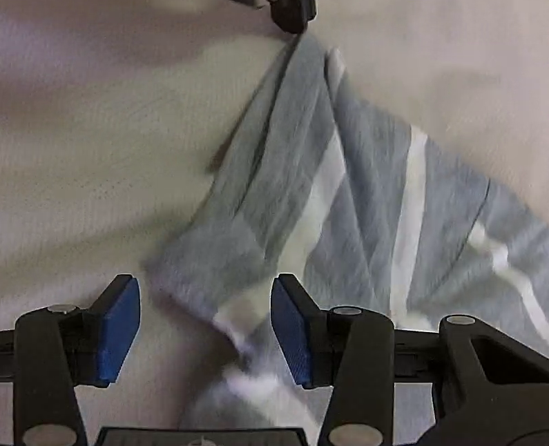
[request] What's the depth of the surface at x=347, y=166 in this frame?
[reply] Depth: 22.5 cm.
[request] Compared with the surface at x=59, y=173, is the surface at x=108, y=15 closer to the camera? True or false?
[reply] false
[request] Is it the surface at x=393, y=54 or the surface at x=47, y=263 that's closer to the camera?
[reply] The surface at x=47, y=263 is the nearer one.
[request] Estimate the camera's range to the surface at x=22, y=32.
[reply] Its depth is about 16.6 cm.
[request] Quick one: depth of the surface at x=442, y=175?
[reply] Depth: 25.7 cm.
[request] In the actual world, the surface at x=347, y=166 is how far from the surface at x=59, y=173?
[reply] Just about 12.3 cm.
